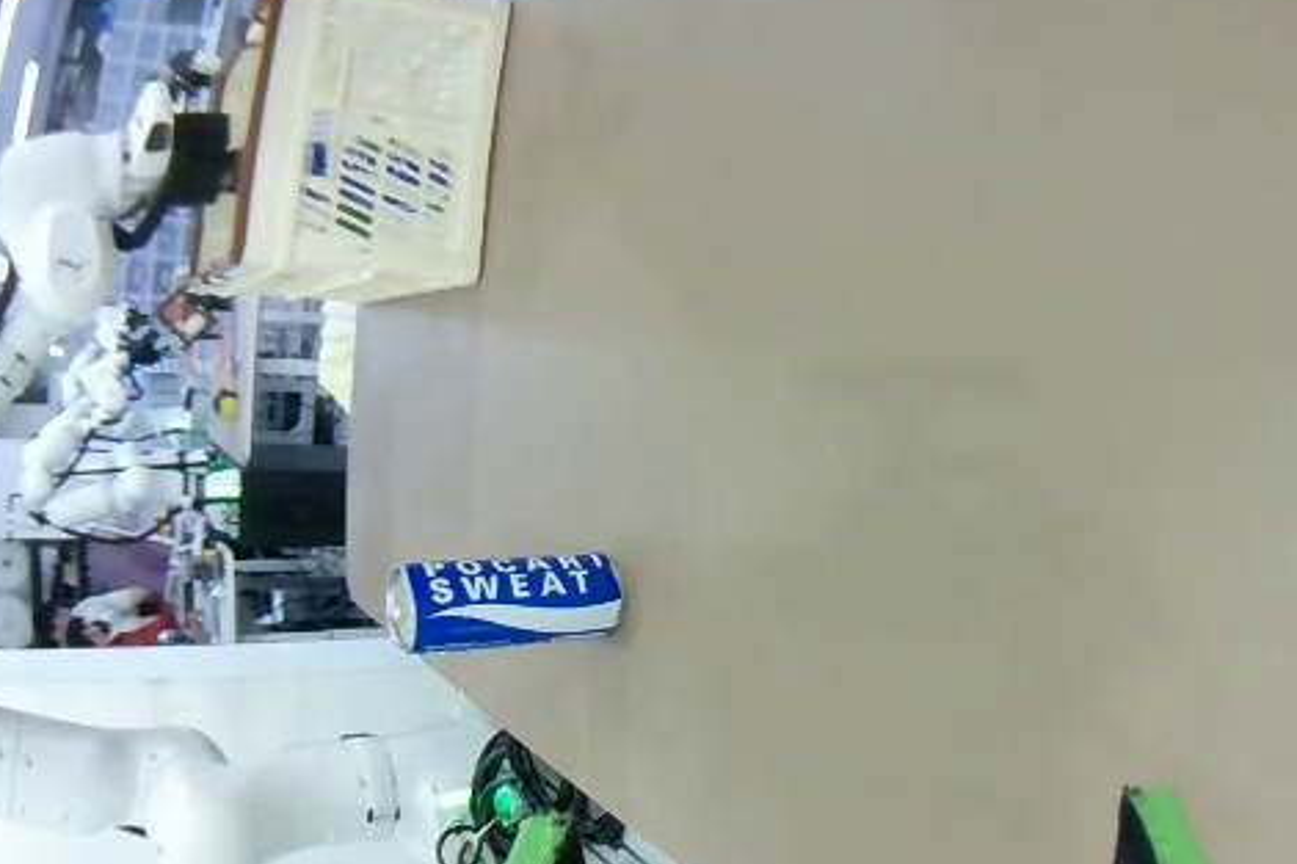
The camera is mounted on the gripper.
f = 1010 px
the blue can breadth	4.5 cm
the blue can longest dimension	12.6 cm
